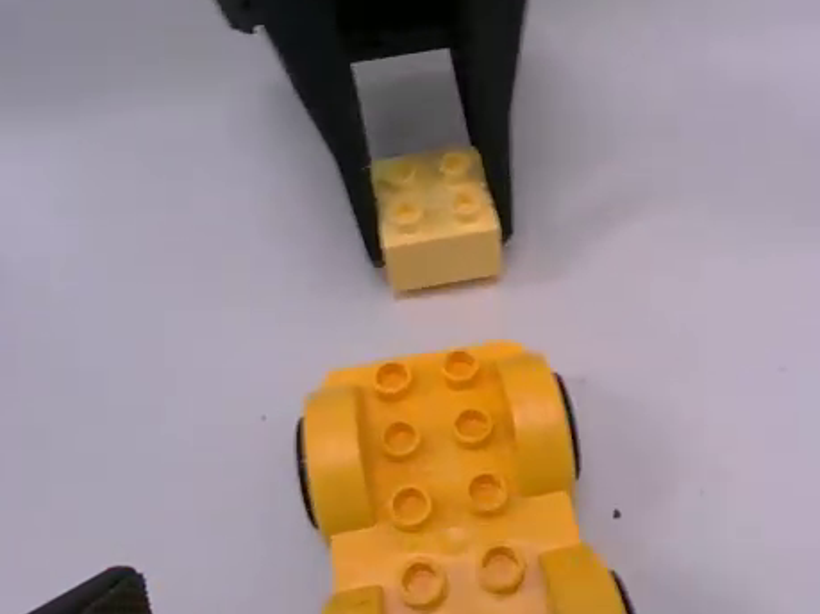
Q: From the wrist camera, does the pale yellow two-by-two brick show up left or right of the gripper? Reply in plain English.
A: Left for the pale yellow two-by-two brick.
Q: From the hand camera, give the pale yellow two-by-two brick's vertical offset from the gripper centerline. Use cm. Reply in plain English.
A: Offset is 0.9 cm up.
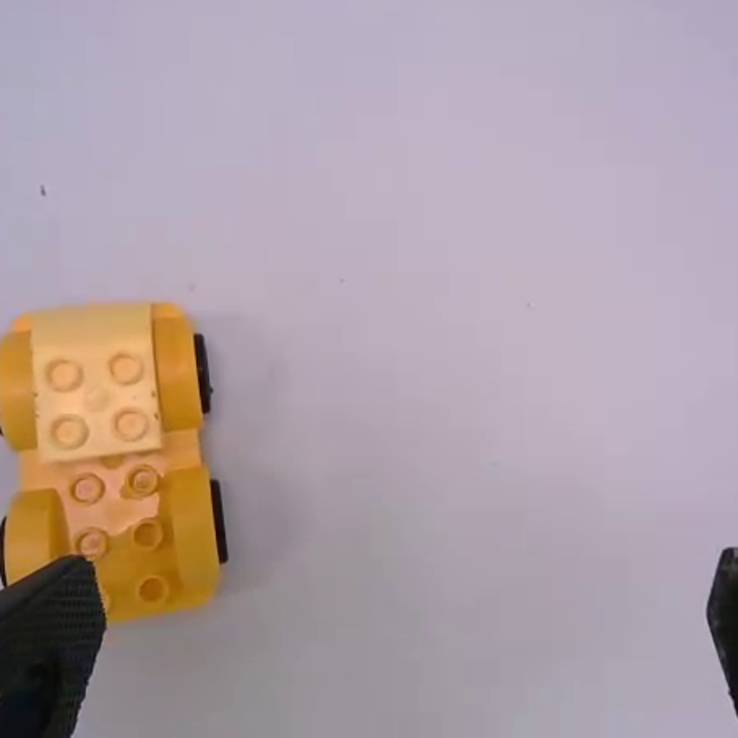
Q: From the wrist camera, does the paler yellow studded brick @ column 98, row 385 show up left or right of the gripper? Reply in plain English.
A: Left for the paler yellow studded brick @ column 98, row 385.
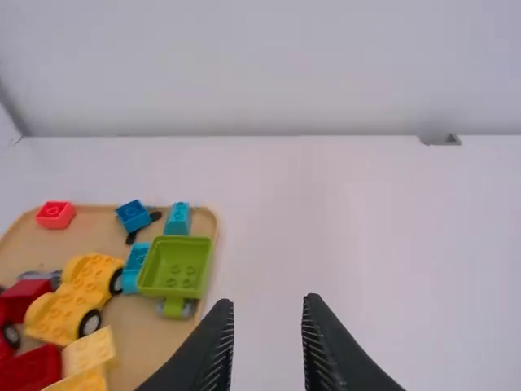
Q: From the wrist camera, does the yellow toy car @ column 68, row 301 show up left or right of the gripper? Reply in plain English.
A: Left for the yellow toy car @ column 68, row 301.
